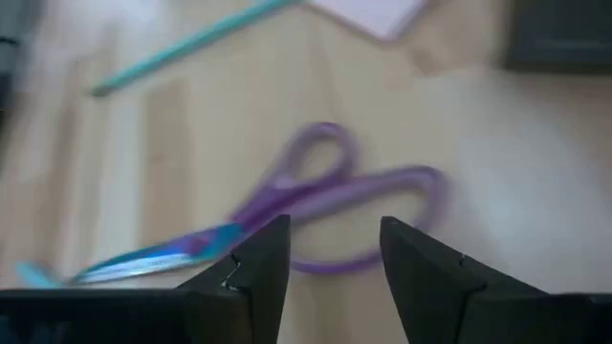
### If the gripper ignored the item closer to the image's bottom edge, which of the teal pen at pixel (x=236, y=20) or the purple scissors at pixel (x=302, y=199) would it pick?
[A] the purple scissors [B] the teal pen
B

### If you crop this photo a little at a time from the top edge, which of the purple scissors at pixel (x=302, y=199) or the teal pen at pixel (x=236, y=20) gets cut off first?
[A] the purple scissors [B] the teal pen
B

